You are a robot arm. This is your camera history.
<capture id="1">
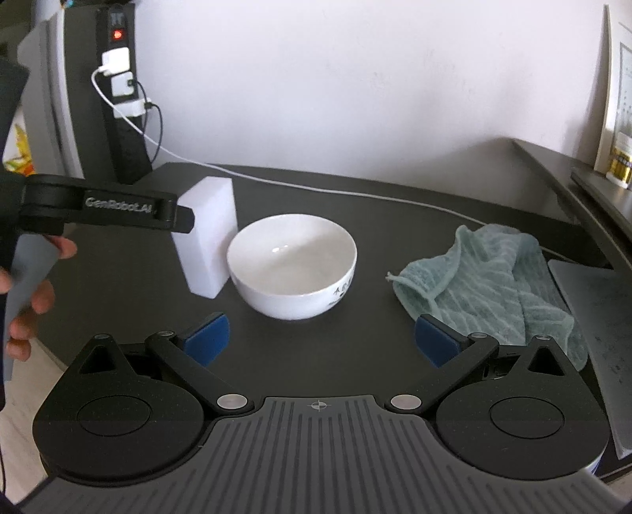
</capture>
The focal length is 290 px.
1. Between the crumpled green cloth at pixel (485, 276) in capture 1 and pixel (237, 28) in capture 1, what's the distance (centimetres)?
56.0
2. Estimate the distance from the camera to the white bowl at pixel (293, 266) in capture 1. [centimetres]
30.0
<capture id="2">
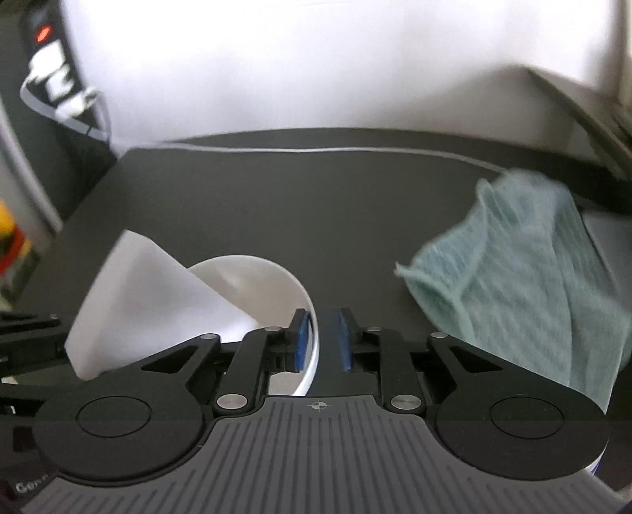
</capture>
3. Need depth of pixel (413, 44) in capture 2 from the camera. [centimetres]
28.9
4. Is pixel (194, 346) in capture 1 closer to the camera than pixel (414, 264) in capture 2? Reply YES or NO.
YES
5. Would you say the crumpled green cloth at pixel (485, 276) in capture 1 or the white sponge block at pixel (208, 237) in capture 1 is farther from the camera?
crumpled green cloth
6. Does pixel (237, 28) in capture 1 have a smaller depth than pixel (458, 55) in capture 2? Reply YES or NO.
NO
